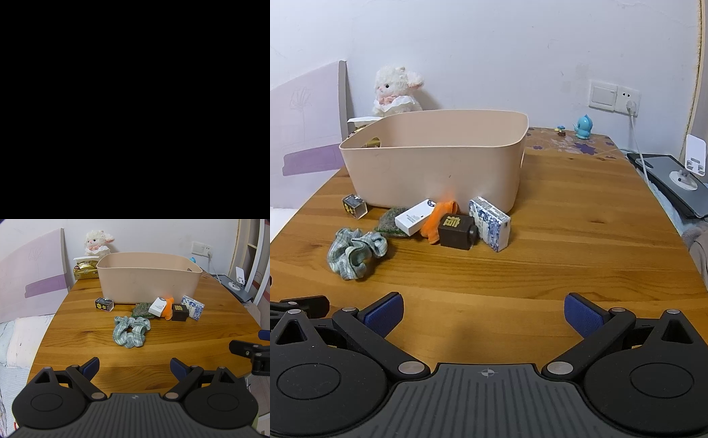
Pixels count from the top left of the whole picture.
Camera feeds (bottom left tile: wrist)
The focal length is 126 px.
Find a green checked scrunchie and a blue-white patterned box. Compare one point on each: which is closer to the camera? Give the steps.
Green checked scrunchie: pixel (130, 332), depth ~ 24.1 cm
Blue-white patterned box: pixel (192, 307), depth ~ 29.8 cm
Compare the depths: 24.1 < 29.8
Answer: green checked scrunchie
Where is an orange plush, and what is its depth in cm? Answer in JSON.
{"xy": [168, 309], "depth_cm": 29.6}
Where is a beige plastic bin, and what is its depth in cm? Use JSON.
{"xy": [148, 276], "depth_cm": 27.5}
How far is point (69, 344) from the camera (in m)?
0.256
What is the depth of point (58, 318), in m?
0.319
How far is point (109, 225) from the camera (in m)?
0.498
